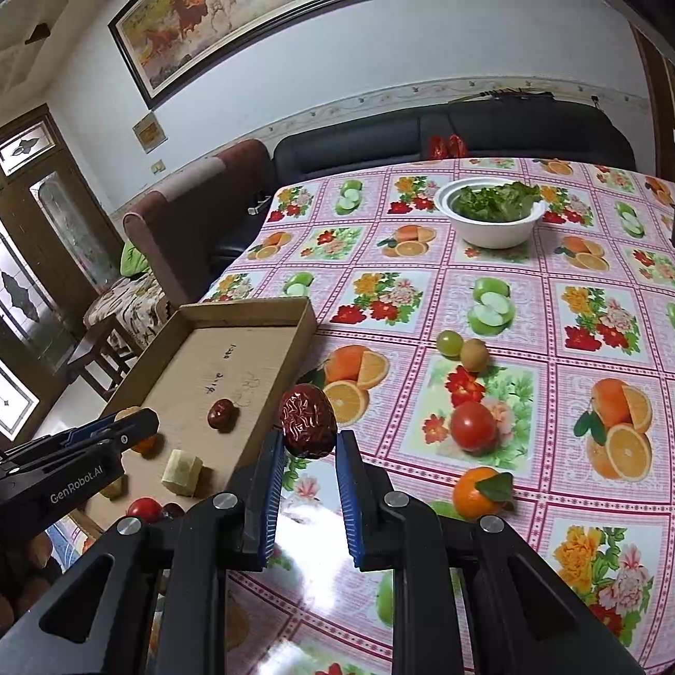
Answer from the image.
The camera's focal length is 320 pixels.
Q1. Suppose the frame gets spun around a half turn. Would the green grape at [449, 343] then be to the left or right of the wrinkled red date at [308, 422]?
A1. left

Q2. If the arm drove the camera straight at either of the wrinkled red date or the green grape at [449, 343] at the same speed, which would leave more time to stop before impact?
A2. the green grape

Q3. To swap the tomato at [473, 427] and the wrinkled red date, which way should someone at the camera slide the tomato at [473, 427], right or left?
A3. left

